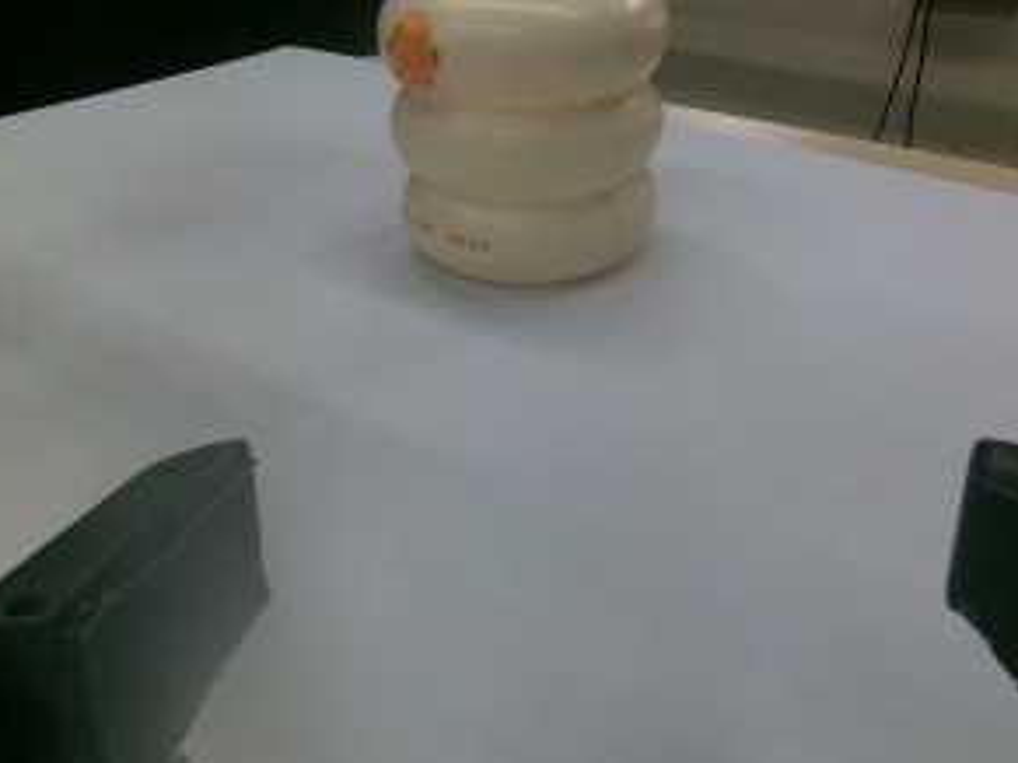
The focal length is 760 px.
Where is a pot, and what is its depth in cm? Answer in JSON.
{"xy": [529, 148], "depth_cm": 25.3}
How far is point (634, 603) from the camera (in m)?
0.17
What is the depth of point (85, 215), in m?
0.36
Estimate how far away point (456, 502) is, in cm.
19.9
